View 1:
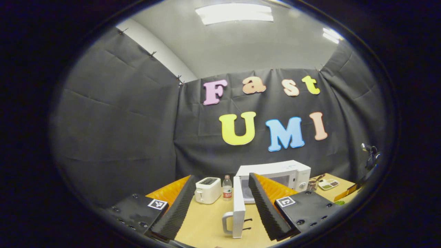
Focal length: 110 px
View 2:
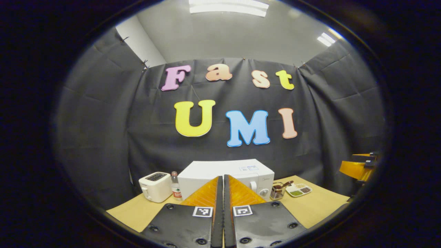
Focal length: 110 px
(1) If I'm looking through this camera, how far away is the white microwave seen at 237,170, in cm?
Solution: 49.5 centimetres.
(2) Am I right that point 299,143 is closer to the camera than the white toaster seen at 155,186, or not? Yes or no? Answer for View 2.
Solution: No.
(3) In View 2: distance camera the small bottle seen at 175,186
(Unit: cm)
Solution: 51.9 centimetres.
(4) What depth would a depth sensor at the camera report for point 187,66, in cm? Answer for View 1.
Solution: 242.1 centimetres.
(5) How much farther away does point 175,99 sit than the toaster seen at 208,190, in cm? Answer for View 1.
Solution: 64.4 centimetres.
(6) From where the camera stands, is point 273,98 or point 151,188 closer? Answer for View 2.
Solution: Point 151,188.
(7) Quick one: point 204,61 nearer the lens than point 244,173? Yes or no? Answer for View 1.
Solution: No.
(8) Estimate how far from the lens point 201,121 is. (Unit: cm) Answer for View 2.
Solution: 85.7 centimetres.
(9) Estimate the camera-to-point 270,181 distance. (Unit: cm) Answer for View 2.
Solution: 41.4 centimetres.
